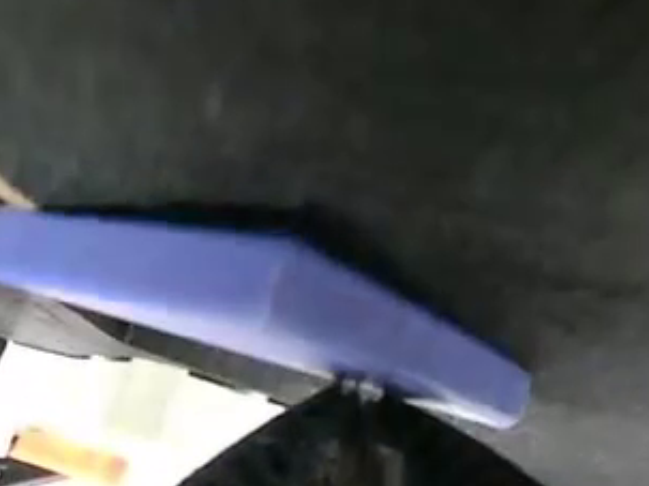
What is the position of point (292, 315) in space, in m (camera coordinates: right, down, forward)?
(-0.003, 0.006, 0.087)

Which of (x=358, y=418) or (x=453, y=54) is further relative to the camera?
(x=358, y=418)

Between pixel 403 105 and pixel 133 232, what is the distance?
4.2cm

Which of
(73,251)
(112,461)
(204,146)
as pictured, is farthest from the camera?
(112,461)

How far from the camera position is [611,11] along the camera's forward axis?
0.05 meters

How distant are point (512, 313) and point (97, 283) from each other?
4.2 centimetres

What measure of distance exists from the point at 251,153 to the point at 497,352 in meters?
0.04

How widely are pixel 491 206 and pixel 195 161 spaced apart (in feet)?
0.08

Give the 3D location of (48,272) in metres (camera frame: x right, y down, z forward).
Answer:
(-0.029, 0.003, 0.107)

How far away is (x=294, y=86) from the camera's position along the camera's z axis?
6.5cm

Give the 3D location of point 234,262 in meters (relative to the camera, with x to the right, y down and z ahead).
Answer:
(-0.008, 0.002, 0.088)

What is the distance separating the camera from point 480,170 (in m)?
0.07

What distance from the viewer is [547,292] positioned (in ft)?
0.28

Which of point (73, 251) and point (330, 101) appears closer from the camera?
point (330, 101)

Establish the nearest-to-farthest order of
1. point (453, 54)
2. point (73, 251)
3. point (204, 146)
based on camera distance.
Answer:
point (453, 54) → point (204, 146) → point (73, 251)

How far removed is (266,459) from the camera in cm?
11.2

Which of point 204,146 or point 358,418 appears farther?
point 358,418

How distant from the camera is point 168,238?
9.4cm

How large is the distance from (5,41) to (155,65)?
0.01 m

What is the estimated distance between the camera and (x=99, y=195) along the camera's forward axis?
98mm

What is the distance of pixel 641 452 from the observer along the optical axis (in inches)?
5.00

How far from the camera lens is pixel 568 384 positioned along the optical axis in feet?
0.35

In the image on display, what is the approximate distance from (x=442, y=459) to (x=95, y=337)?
0.07 metres
